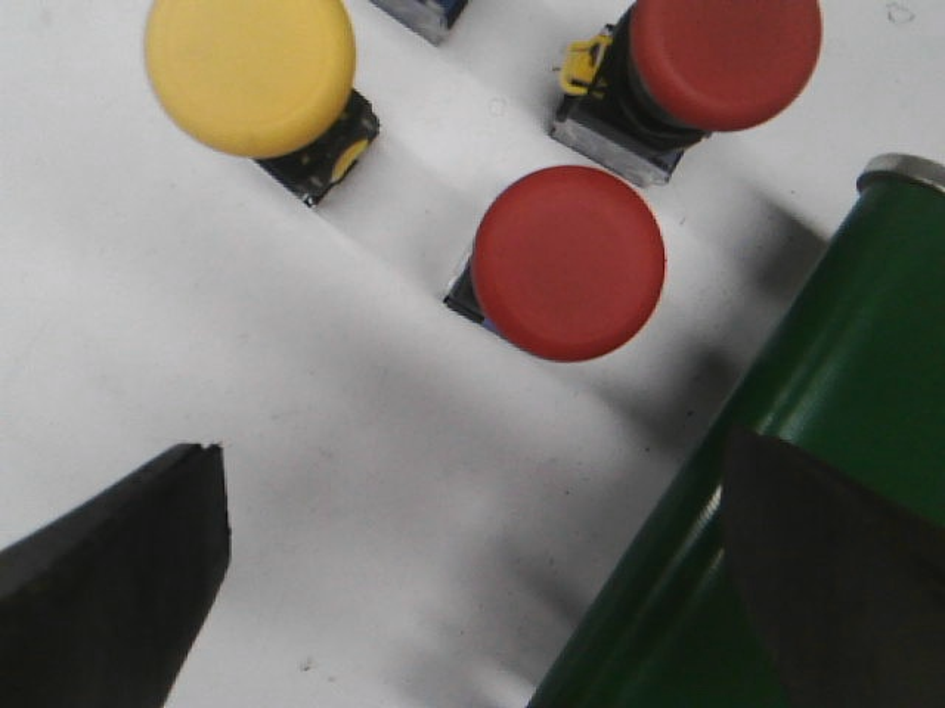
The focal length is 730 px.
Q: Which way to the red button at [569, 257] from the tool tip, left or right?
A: right
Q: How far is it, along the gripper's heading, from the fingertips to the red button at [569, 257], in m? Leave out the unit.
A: 0.038
